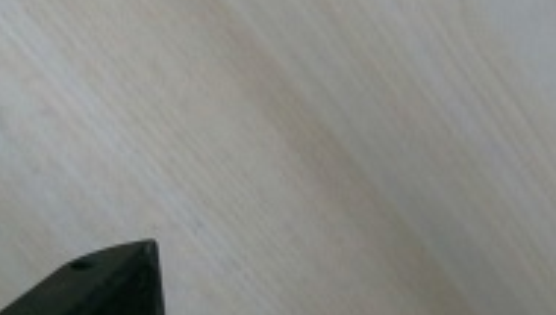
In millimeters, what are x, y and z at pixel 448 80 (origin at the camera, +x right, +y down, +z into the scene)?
(50, -23, 185)

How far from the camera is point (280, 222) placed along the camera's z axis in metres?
0.192

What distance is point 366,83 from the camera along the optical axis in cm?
18.8

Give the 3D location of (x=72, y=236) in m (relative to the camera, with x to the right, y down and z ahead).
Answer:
(-0.058, 0.024, 0.198)

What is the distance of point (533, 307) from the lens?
0.184 metres

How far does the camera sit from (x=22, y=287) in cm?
19.9

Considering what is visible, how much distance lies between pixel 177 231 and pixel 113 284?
0.112 metres

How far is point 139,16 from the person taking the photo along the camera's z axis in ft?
0.637

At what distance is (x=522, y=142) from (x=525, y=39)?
3.0 cm

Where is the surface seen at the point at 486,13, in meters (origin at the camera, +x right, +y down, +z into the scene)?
(0.061, -0.042, 0.183)

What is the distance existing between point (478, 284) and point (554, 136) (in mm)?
50

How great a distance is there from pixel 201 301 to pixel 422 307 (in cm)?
6.6

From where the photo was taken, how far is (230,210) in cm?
19.3

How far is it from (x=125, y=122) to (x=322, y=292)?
0.245 ft

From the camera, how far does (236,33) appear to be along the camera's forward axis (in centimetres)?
19.1

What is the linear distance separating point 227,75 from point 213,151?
0.022 m

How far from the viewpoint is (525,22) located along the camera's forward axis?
0.598 feet

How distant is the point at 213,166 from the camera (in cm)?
19.3
